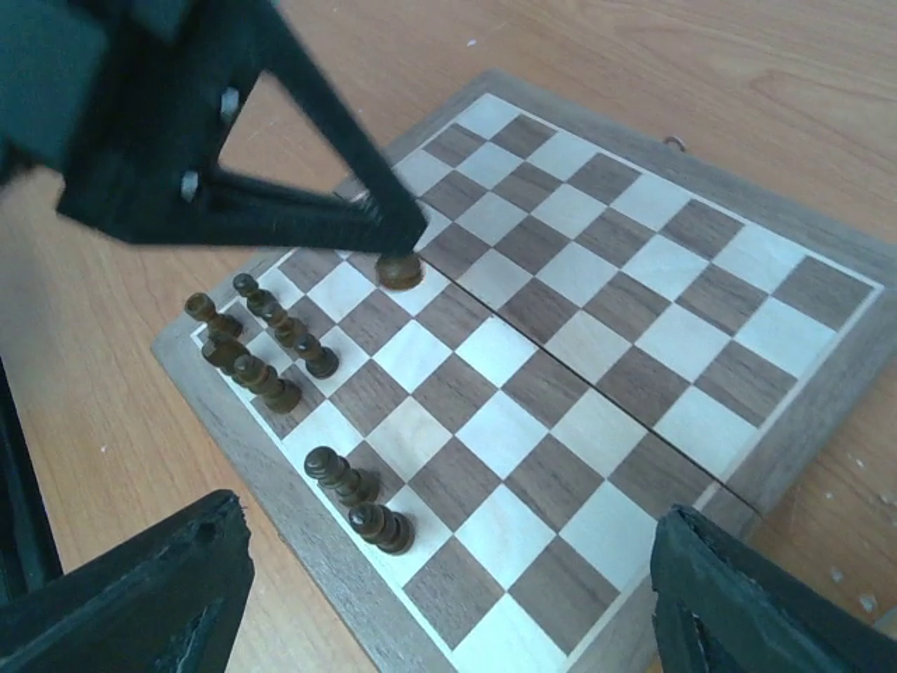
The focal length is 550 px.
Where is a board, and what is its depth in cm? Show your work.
Position in the image: (634, 335)
Edges: (311, 573), (775, 197)
Size in pixels = sqrt((775 - 311)^2 + (573 - 197)^2) = 597 px
Real size: about 28.5 cm
Depth = focal length * real size / size in pixels = 550 * 28.5 / 597 = 26.3 cm
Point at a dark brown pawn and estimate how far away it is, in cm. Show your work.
Position in the image: (201, 309)
Edges: (188, 297), (237, 337)
Size in pixels = sqrt((237 - 188)^2 + (337 - 297)^2) = 63 px
Real size: about 3.3 cm
Depth = focal length * real size / size in pixels = 550 * 3.3 / 63 = 28.8 cm
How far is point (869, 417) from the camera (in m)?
0.238
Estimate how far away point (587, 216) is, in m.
0.295
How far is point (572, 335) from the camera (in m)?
0.260
